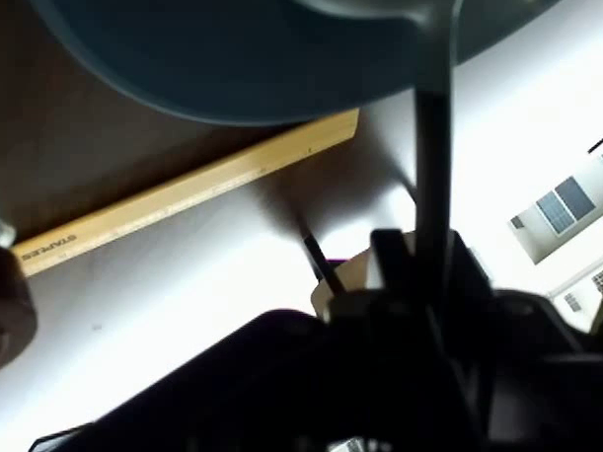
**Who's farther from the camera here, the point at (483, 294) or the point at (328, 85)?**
It would be the point at (328, 85).

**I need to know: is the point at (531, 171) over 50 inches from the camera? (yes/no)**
No

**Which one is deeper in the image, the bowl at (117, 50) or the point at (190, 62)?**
That would be the point at (190, 62).

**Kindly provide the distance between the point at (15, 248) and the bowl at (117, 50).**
Approximately 7.4 inches.

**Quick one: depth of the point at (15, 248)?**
That's 12.1 inches.

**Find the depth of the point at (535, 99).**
Its depth is about 17.9 inches.

